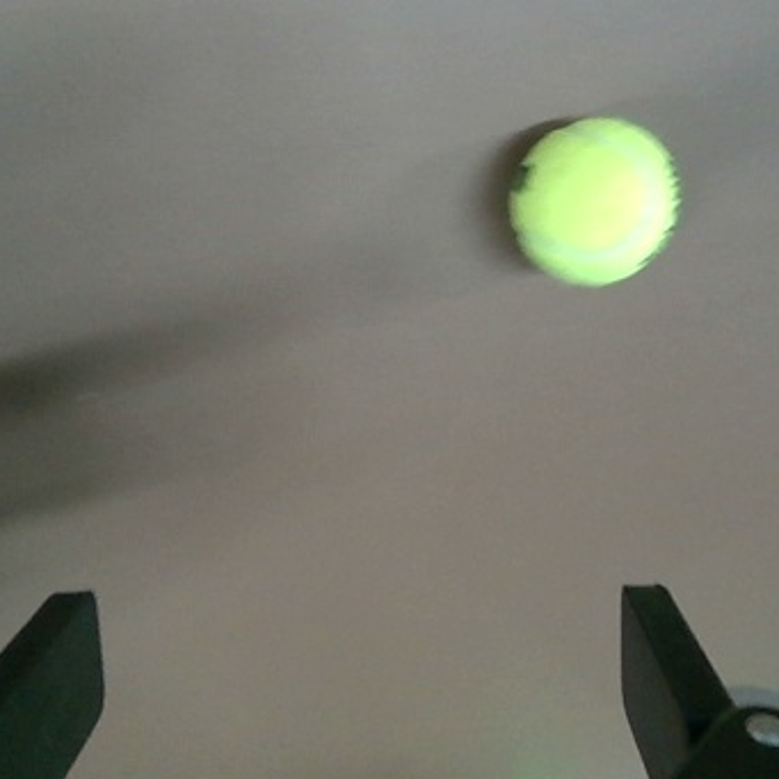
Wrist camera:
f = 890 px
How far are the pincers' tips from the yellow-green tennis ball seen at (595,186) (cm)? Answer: ~20.7 centimeters
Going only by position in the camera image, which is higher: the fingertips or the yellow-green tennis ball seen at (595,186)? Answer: the yellow-green tennis ball seen at (595,186)
